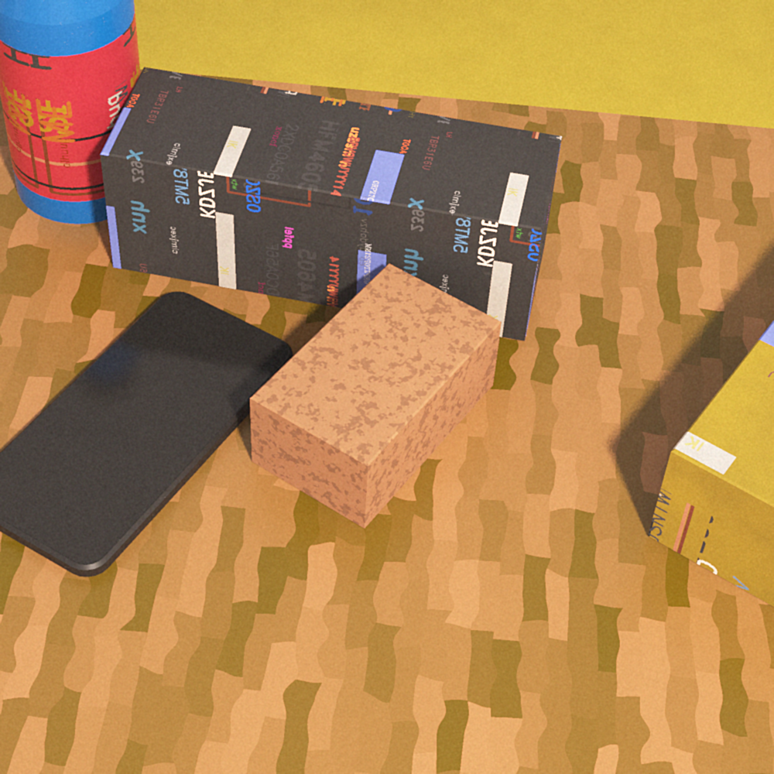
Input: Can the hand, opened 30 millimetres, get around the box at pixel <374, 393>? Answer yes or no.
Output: No.
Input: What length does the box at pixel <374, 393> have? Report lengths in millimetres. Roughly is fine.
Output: 111 millimetres.
